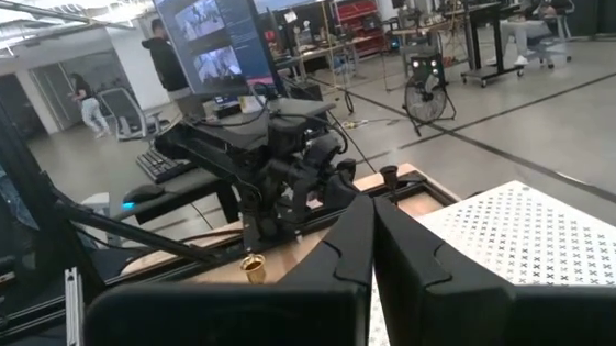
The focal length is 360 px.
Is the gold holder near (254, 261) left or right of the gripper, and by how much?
12.3 cm to the left.
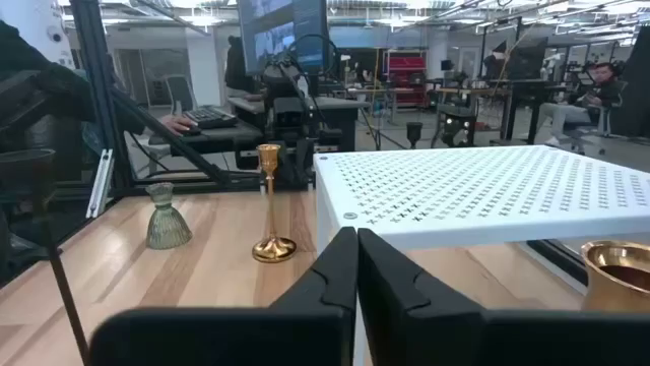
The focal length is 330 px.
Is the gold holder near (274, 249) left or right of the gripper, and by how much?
8.6 cm to the left.
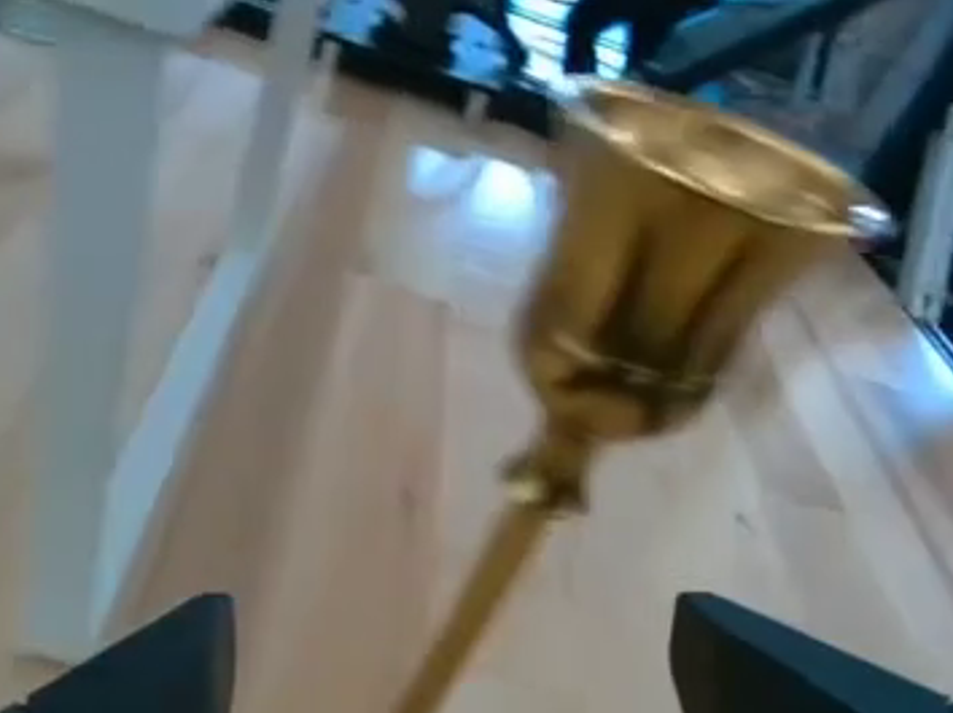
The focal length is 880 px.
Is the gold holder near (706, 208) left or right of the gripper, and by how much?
1.7 cm to the right.
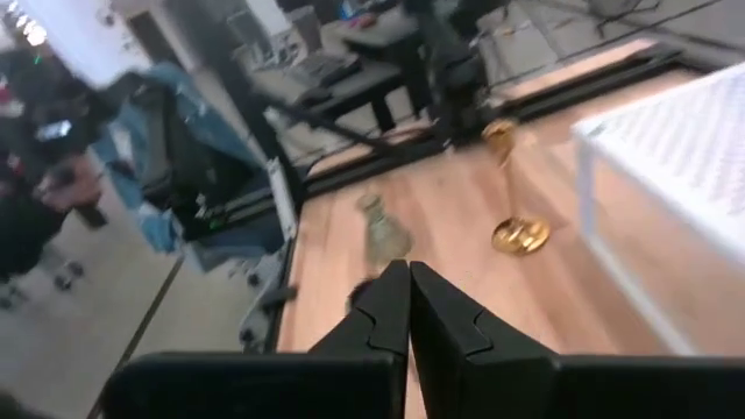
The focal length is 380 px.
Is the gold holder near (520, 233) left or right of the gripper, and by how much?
17.7 cm to the right.
